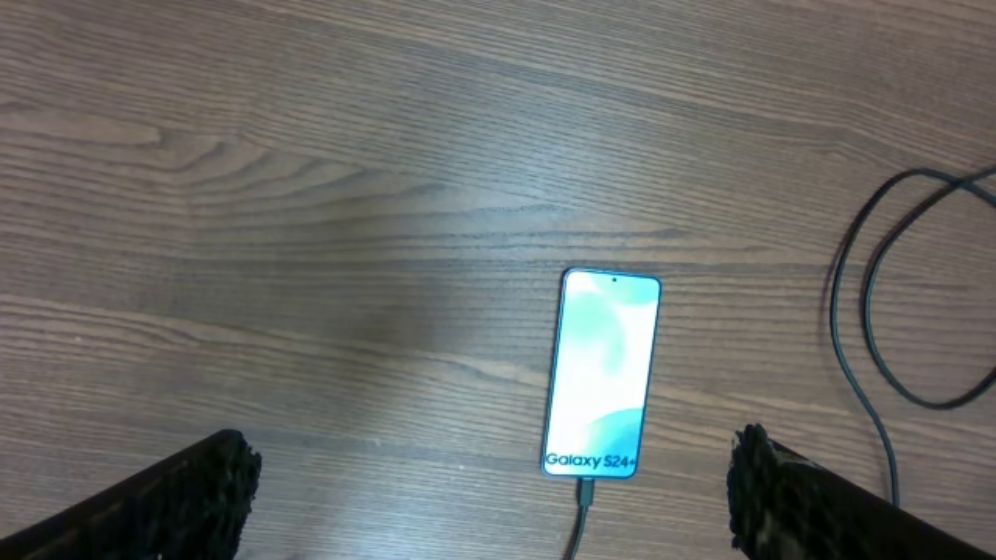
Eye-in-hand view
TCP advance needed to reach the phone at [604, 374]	9.4 inches
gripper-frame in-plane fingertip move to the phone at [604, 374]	right by 3.1 inches, down by 6.2 inches
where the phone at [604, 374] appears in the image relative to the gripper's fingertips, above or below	above
